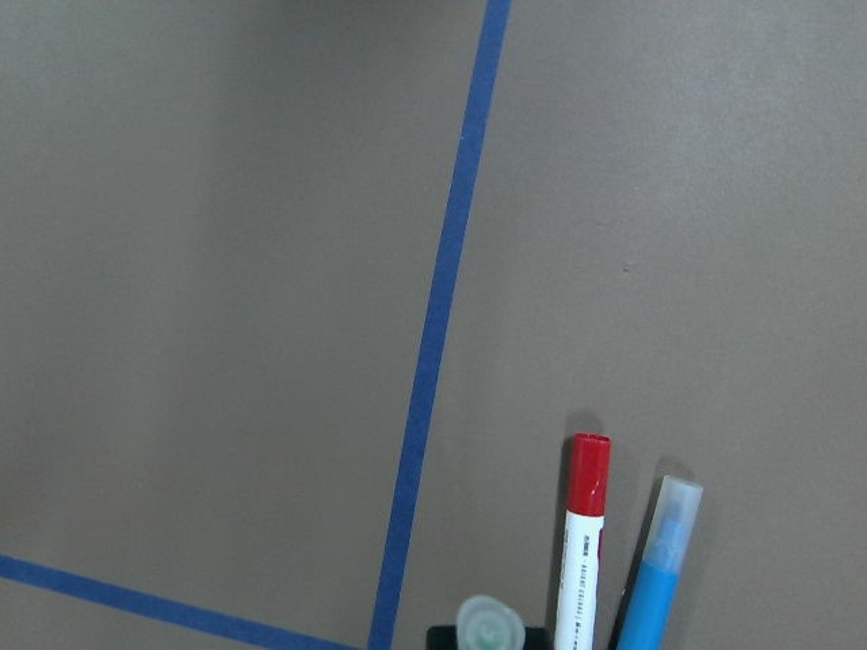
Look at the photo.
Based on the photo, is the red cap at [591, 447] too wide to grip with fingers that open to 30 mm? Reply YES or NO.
NO
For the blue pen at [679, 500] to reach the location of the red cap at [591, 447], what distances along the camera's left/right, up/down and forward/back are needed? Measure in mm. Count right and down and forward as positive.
[-35, -21, 2]
